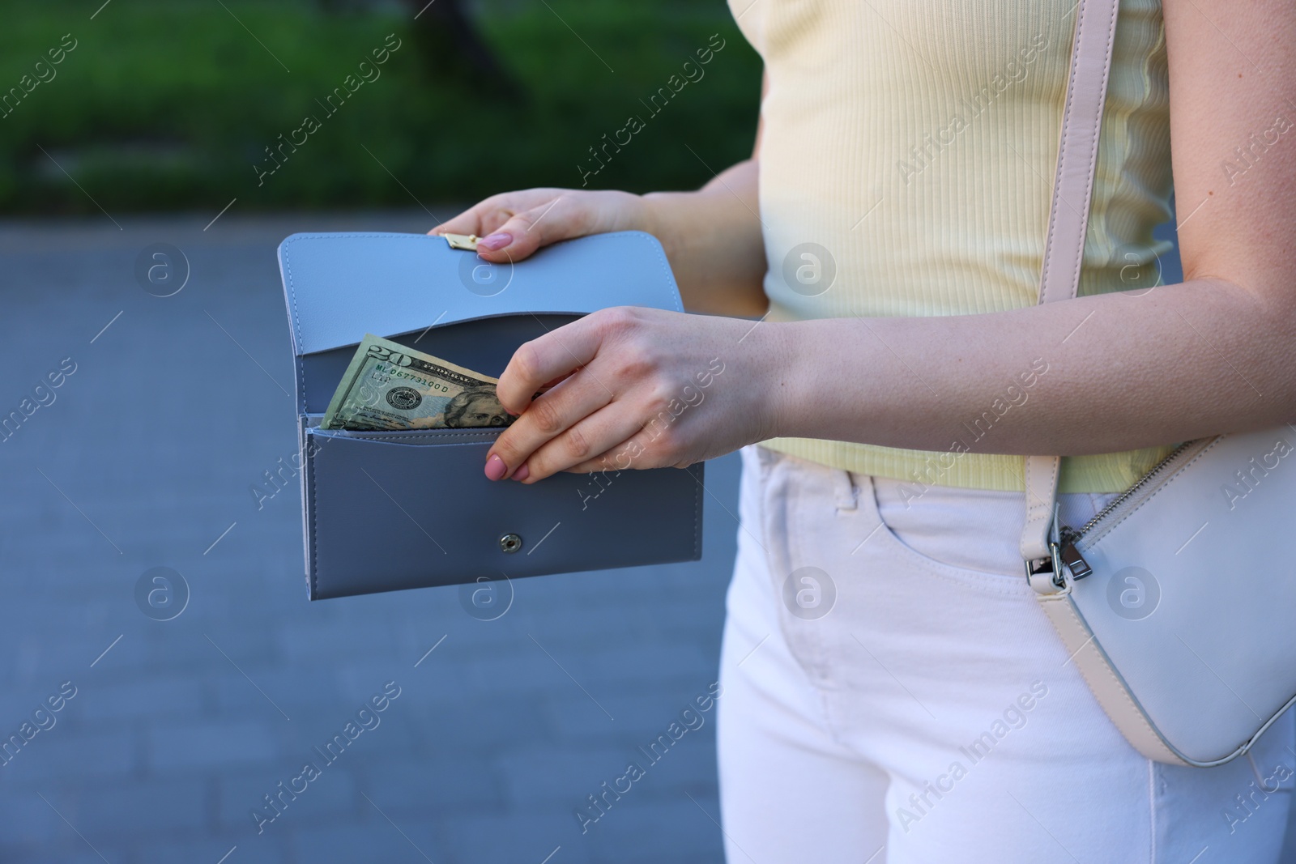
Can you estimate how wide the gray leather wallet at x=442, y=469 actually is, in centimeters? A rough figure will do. 21 cm
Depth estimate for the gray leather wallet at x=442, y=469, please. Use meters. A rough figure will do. 0.87 m
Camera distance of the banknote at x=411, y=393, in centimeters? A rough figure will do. 86 cm
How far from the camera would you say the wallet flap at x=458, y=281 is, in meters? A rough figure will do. 0.90 m
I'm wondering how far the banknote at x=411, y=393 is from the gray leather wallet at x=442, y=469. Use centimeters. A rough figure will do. 4 cm
